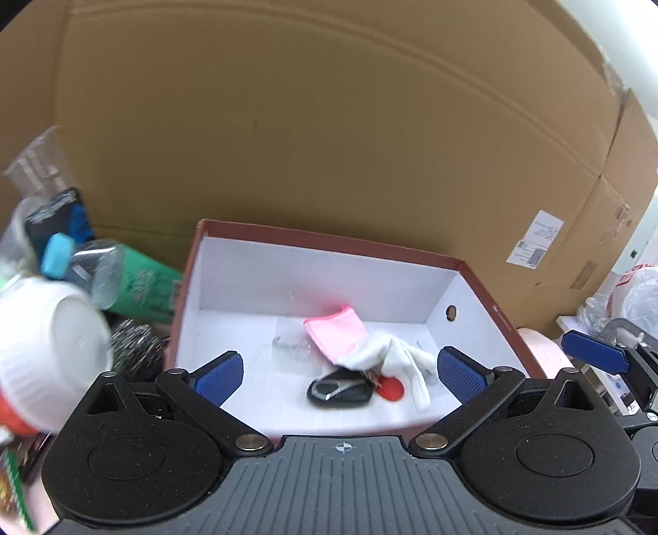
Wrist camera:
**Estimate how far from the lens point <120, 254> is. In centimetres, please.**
20.3 cm

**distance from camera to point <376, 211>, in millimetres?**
304 mm

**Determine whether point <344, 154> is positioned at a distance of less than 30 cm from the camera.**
Yes

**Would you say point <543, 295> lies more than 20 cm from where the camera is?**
Yes

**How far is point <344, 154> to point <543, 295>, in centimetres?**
46.3 cm

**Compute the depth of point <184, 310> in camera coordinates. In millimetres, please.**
177 mm

